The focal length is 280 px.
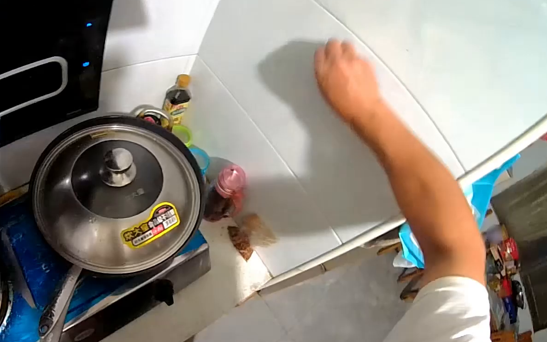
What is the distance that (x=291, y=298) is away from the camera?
153.6 cm

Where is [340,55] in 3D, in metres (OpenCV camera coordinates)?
(0.097, -0.164, 0.370)

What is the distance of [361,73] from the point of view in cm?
36.7

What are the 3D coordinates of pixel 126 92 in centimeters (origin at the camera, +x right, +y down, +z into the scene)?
(-36.0, -20.8, 62.5)

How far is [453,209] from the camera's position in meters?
0.28

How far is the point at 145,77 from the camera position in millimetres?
629

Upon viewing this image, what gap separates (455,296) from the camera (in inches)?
8.70

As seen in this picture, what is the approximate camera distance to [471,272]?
0.840 ft

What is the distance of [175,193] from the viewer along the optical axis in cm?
49.9

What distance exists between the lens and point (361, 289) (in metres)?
1.76

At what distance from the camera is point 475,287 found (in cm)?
22.6

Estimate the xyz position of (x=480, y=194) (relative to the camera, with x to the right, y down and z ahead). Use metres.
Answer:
(0.344, 0.023, 0.375)
